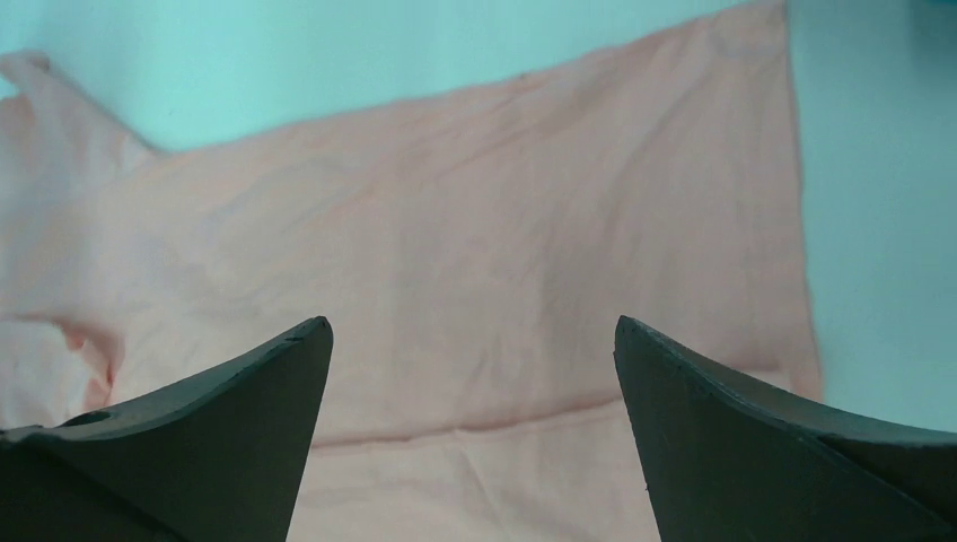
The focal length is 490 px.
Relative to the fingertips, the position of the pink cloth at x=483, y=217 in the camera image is higher.
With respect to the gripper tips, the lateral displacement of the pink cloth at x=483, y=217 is 0.5 centimetres right.
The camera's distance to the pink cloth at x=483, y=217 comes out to 28.1 centimetres.
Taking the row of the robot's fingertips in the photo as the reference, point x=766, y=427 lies below it.
